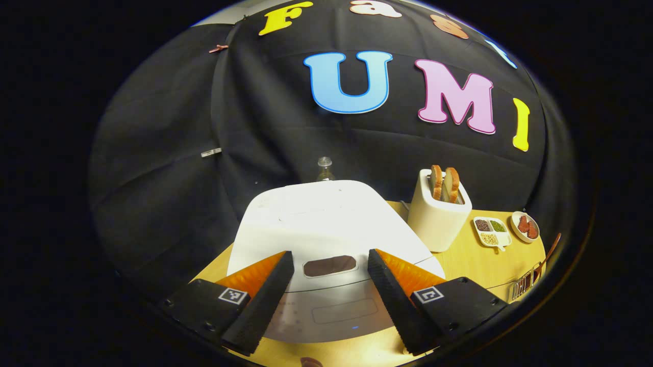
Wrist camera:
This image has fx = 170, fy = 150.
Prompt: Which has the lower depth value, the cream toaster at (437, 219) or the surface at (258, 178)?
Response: cream toaster at (437, 219)

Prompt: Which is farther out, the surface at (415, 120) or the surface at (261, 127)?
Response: surface at (261, 127)

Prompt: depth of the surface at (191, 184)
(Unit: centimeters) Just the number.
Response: 56.1

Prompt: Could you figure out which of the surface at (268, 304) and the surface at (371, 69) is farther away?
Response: surface at (371, 69)

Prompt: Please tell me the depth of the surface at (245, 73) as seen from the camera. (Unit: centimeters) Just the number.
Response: 50.4

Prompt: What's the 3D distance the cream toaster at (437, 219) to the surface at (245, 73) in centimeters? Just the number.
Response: 93.5

